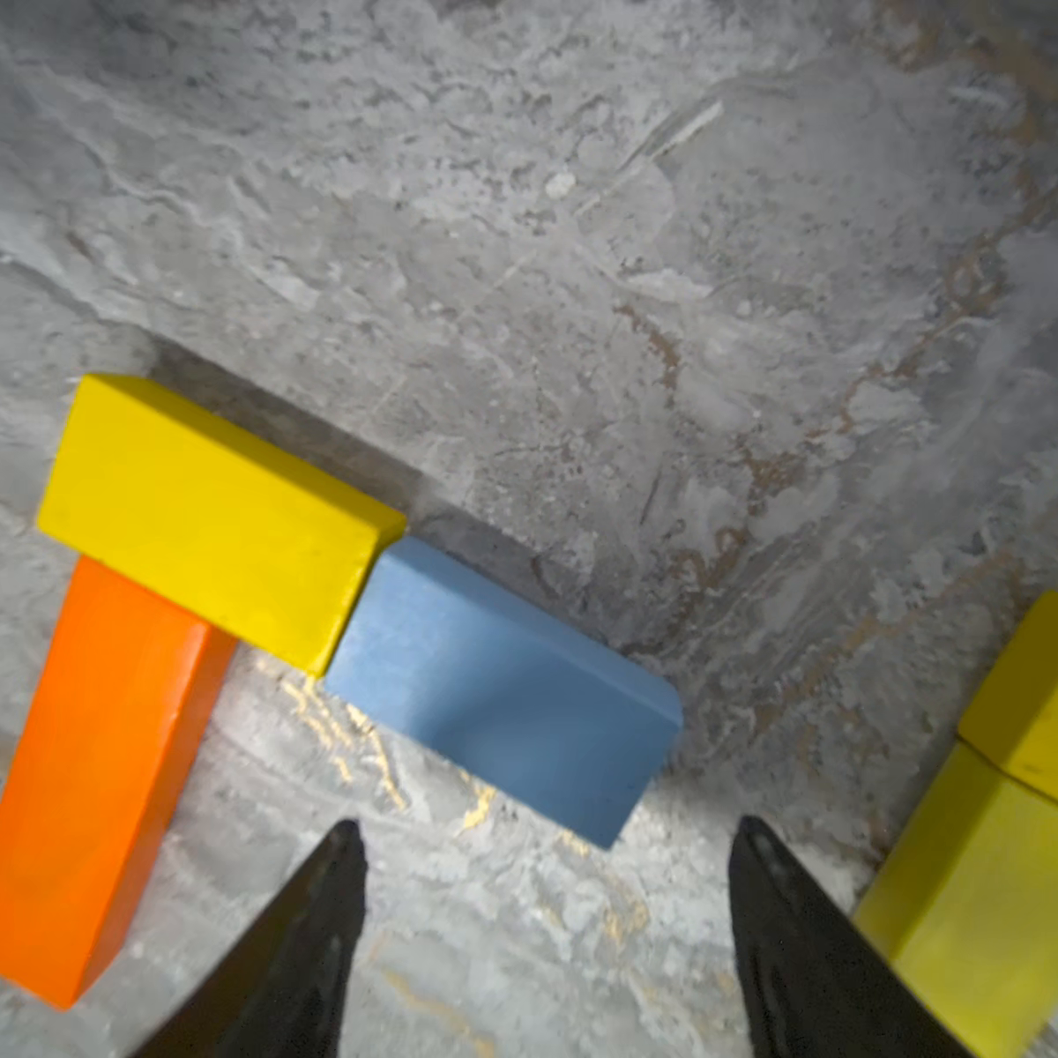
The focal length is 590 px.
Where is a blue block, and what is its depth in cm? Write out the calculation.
Location: (502, 687)
Endpoints: (356, 606), (655, 776)
Size in pixels = √((655 − 356)² + (776 − 606)²) = 344 px
Real size ≈ 6.0 cm
Distance from the camera = focal length × real size / size in pixels = 590 × 6.0 / 344 = 10.3 cm
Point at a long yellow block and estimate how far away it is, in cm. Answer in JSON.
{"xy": [995, 898], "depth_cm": 10.3}
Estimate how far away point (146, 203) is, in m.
0.118
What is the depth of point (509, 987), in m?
0.131
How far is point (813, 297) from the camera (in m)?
0.108
